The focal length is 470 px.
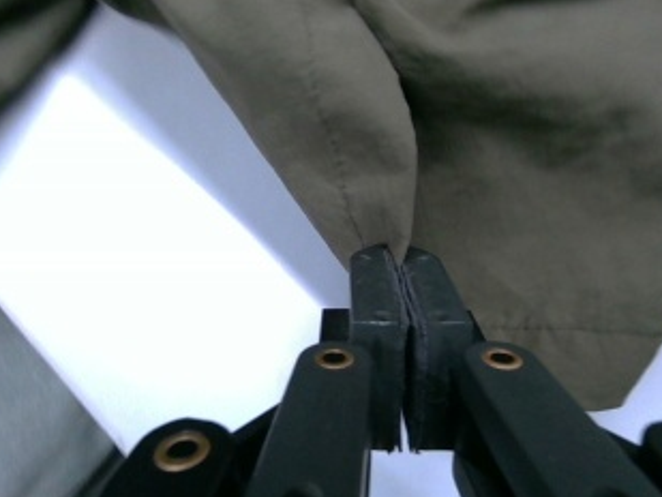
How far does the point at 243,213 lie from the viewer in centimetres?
17.5

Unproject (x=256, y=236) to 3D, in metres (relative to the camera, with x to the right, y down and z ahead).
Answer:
(-0.027, -0.004, 0.172)

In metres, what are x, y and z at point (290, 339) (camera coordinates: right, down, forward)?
(-0.014, 0.031, 0.160)

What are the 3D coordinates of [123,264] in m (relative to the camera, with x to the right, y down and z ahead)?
(-0.075, 0.006, 0.172)

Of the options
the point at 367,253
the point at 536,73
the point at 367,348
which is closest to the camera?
the point at 367,348

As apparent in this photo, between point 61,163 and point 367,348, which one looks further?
point 61,163

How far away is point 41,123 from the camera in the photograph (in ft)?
0.623

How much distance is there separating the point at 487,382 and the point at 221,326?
0.381ft

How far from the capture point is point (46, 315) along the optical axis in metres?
0.169

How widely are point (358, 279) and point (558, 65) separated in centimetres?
10.6

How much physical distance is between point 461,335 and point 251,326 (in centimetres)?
9.9

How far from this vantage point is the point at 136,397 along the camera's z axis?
0.519 feet

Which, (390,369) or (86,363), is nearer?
(390,369)

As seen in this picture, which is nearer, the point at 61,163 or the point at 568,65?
the point at 568,65

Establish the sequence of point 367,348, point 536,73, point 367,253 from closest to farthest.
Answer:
1. point 367,348
2. point 367,253
3. point 536,73

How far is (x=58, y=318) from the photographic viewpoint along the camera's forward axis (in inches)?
6.61

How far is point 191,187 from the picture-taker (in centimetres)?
17.9

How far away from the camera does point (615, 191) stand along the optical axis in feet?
0.499

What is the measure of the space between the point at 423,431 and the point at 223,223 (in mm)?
117

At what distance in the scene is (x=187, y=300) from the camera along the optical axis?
16.7 centimetres

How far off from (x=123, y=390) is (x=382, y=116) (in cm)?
12.4

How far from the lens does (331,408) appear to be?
0.060m
